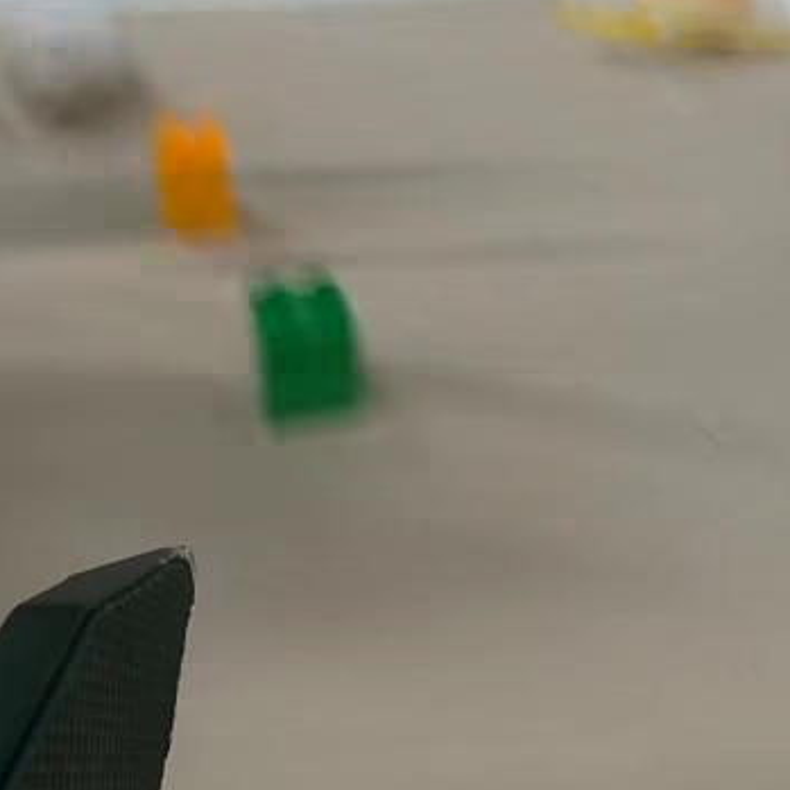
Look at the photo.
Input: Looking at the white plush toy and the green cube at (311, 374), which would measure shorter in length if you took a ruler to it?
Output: The green cube.
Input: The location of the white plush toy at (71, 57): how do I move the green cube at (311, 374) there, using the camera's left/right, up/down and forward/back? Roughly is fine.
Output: 15 cm left, 19 cm up, 19 cm forward.
